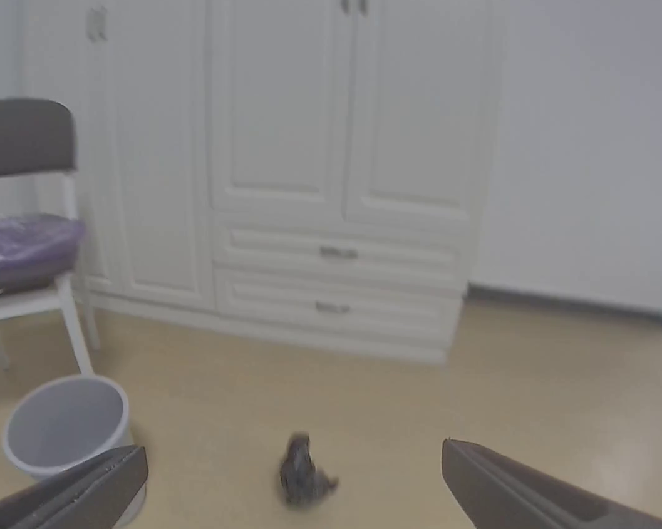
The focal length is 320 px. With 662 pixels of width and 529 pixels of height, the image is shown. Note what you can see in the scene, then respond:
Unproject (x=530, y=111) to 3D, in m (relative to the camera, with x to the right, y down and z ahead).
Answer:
(0.879, -0.670, 1.257)

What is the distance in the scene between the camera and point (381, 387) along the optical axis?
93.0 cm

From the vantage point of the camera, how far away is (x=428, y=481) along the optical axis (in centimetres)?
63.4

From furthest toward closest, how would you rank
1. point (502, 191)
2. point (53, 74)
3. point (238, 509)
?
point (502, 191) > point (53, 74) > point (238, 509)

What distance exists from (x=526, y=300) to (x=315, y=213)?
1.242 m

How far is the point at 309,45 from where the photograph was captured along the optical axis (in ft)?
2.515

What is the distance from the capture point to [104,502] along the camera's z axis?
0.051 metres

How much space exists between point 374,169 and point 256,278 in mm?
485

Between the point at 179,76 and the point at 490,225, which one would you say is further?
the point at 490,225

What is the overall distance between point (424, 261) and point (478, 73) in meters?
0.531

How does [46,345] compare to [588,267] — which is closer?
[46,345]

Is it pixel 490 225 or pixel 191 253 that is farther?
pixel 490 225

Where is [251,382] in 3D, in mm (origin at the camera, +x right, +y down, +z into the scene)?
(-226, 341, 885)

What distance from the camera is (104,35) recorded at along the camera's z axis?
2.483 ft

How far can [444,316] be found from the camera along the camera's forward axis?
996mm

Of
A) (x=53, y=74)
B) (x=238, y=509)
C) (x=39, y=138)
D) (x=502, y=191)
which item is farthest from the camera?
(x=502, y=191)

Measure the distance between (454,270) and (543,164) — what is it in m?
0.847

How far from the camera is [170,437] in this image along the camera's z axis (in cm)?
65.2

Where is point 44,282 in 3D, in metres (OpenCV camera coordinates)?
(-0.557, 0.027, 0.489)

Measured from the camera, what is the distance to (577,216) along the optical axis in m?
1.372

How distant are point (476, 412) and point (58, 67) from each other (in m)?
1.755

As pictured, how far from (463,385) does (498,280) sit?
2.464 feet

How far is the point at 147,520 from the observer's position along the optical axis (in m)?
0.447
